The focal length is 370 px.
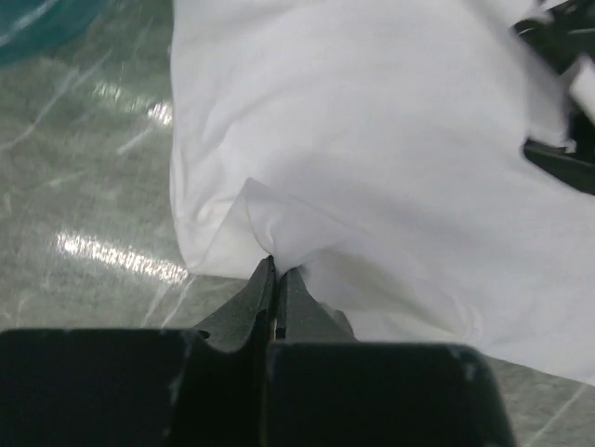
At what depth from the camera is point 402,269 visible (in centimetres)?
24.2

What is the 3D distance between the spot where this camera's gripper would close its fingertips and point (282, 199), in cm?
8.3

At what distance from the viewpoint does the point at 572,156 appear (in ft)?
0.787

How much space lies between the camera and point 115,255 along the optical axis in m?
0.223

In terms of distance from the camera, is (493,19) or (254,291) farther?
(493,19)

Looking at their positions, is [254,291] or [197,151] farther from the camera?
[197,151]

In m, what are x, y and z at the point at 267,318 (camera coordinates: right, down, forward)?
(-0.007, 0.023, 0.090)

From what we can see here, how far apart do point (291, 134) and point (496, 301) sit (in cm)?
18.6

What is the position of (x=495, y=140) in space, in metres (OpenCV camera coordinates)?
(0.133, -0.057, 0.241)

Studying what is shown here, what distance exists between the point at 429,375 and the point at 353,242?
0.667 ft

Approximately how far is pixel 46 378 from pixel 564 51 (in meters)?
0.296

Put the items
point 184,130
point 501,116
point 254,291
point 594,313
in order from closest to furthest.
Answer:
point 254,291 < point 184,130 < point 501,116 < point 594,313

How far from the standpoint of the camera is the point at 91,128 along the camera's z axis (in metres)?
0.210

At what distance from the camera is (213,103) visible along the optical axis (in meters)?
0.213

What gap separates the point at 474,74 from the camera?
0.232 metres

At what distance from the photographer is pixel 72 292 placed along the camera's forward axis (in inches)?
8.79

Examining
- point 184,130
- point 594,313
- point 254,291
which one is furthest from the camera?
point 594,313

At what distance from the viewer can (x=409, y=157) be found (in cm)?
23.6

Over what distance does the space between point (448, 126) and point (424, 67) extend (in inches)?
1.58

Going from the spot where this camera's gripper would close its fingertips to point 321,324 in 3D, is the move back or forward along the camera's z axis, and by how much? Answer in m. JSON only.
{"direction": "back", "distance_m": 0.066}

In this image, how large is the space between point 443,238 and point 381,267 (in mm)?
50

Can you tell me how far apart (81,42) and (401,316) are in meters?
0.252

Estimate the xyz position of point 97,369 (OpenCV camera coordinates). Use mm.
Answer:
(-18, 13, 32)

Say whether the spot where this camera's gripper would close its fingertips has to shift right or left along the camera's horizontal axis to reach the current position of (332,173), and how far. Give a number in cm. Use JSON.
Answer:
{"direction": "right", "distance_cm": 2.9}

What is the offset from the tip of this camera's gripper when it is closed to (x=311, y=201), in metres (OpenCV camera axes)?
(0.016, -0.033, 0.082)

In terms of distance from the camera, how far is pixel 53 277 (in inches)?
8.67

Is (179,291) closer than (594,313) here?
Yes
